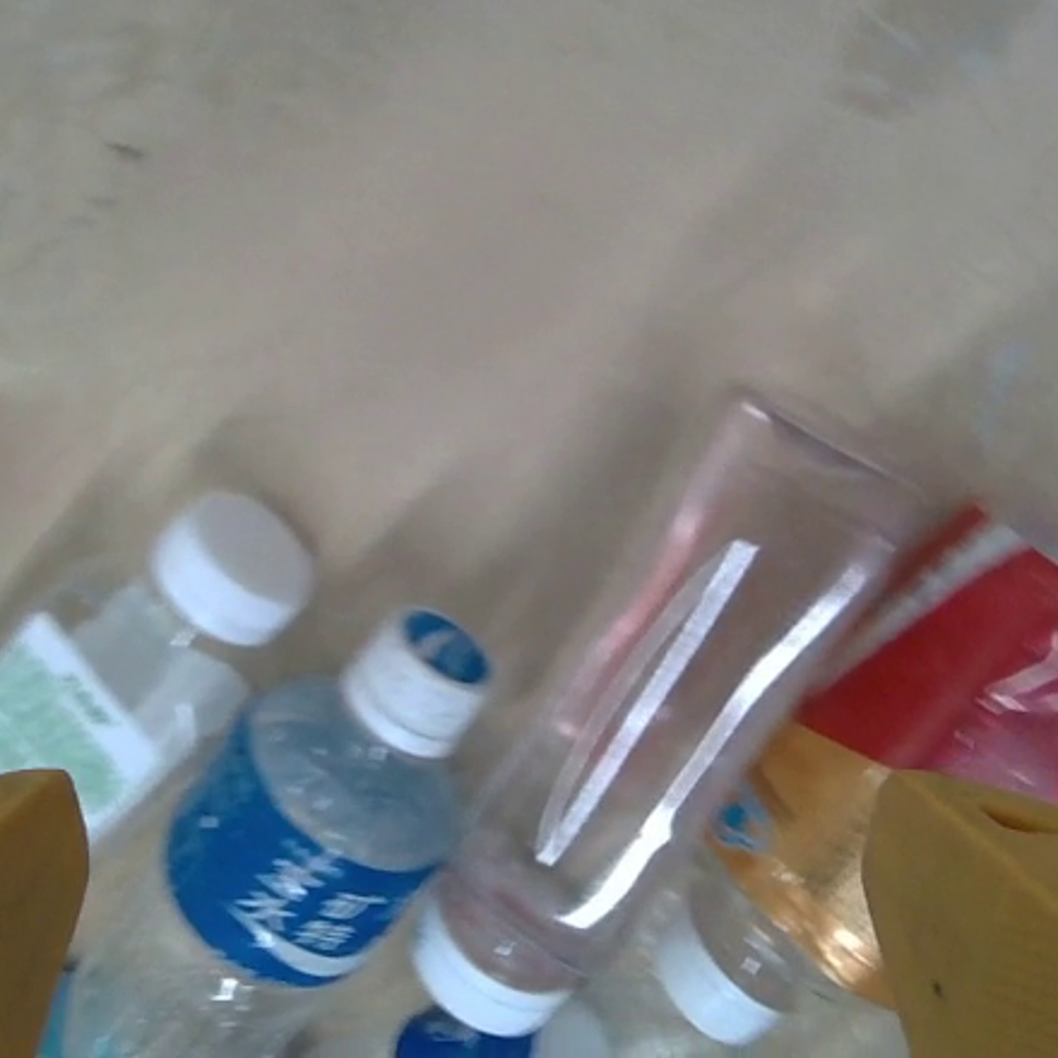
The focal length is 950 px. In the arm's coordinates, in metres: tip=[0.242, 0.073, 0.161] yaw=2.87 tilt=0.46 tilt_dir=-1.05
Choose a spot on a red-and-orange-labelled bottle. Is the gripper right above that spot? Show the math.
Red-and-orange-labelled bottle: at (1015, 674)
Spot straight below the gripper: (657, 563)
Error right in the image ≈ 0.064 m
Error up in the image ≈ -0.011 m
Image right, in the arm's axes = (cos(yaw), sin(yaw)) = (cos(2.87), sin(2.87)) = (-0.963, 0.268)
Image up, in the arm's axes = (-sin(yaw), cos(yaw)) = (-0.268, -0.963)
Move = error right × image right + error up × image up = 0.064 × (-0.963, 0.268) + (-0.011) × (-0.268, -0.963) = (-0.059, 0.028) m
Target = tip + move = (0.242, 0.073) + (-0.059, 0.028) = (0.183, 0.101) m
Length of the move = √((-0.059)² + 0.028²) = 0.065 m
Lined up (within 0.02 m)? 0.065 ≥ 0.02, so no
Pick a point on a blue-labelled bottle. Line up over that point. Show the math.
Blue-labelled bottle: at (282, 854)
Spot straight below the gripper: (657, 563)
Error right in the image ≈ -0.079 m
Error up in the image ≈ -0.069 m
Image right, in the arm's axes = (cos(yaw), sin(yaw)) = (cos(2.87), sin(2.87)) = (-0.963, 0.268)
Image up, in the arm's axes = (-sin(yaw), cos(yaw)) = (-0.268, -0.963)
Move = error right × image right + error up × image up = -0.079 × (-0.963, 0.268) + (-0.069) × (-0.268, -0.963) = (0.095, 0.045) m
Target = tip + move = (0.242, 0.073) + (0.095, 0.045) = (0.337, 0.118) m
Length of the move = √(0.095² + 0.045²) = 0.105 m
Lined up to begin with (within 0.02 m)? 0.105 ≥ 0.02, so no
